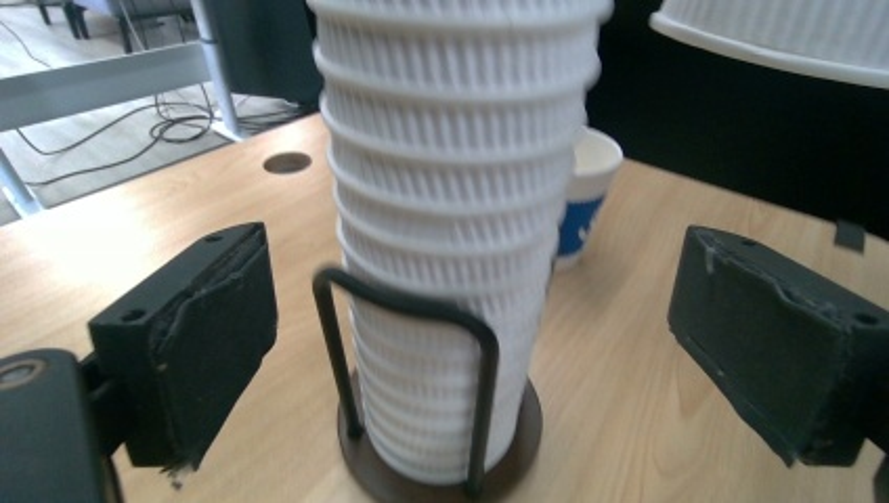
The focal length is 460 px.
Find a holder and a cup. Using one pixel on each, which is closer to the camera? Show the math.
Holder: pixel (502, 476), depth ≈ 21.4 cm
Cup: pixel (596, 151), depth ≈ 32.0 cm
Comparison: 21.4 < 32.0
Closer to the camera: holder
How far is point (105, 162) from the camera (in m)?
1.658
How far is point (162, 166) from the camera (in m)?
1.632
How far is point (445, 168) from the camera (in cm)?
11.2
